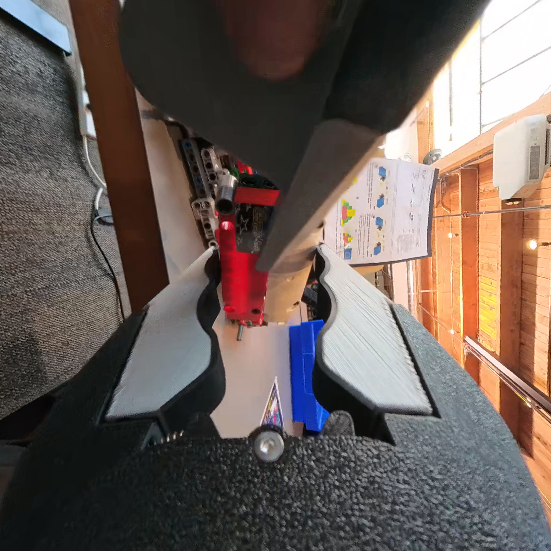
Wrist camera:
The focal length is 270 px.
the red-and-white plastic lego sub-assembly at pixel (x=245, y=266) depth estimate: 11.9 centimeters
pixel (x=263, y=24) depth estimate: 5.1 centimeters
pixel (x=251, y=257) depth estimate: 11.6 centimeters
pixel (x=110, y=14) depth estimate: 14.1 centimeters
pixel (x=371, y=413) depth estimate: 6.3 centimeters
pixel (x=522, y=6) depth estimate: 488.2 centimeters
